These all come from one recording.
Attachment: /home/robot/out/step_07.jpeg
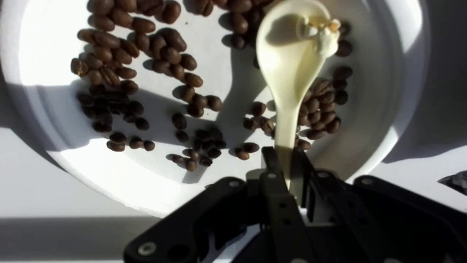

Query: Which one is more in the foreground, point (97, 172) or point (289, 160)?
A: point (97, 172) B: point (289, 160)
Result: B: point (289, 160)
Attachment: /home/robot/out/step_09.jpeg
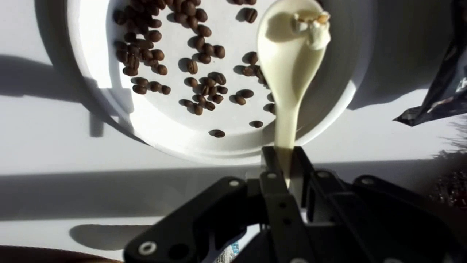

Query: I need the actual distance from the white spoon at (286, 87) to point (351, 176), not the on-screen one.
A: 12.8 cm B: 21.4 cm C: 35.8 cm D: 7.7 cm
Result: B: 21.4 cm
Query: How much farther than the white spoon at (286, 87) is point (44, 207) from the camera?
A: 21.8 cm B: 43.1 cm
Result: A: 21.8 cm
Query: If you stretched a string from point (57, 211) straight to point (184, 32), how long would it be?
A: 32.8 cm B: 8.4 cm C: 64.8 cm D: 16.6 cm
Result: A: 32.8 cm
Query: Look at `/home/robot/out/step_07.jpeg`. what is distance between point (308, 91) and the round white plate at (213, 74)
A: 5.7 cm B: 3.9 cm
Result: A: 5.7 cm
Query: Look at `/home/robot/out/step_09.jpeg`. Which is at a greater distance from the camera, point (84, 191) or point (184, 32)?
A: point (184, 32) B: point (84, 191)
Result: B: point (84, 191)
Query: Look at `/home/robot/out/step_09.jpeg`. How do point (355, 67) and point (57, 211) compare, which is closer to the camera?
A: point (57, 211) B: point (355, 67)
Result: B: point (355, 67)
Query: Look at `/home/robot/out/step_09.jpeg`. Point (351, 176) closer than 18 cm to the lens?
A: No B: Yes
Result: A: No
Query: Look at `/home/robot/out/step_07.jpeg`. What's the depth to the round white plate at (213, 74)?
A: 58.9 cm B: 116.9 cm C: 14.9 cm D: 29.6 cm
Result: C: 14.9 cm
